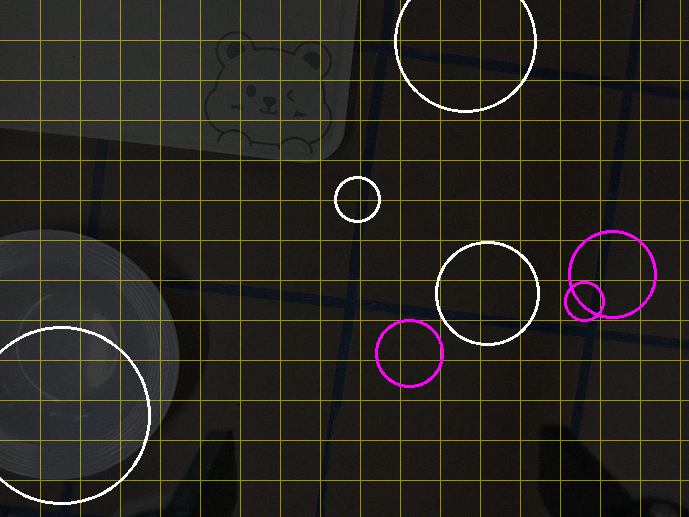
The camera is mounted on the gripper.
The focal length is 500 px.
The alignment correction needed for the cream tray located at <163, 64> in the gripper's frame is 18.2 centimeters to the left and 20.7 centimeters up.
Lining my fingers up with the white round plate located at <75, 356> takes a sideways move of 26.8 centimeters to the left.
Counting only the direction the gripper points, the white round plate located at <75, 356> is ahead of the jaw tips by 30.4 centimeters.
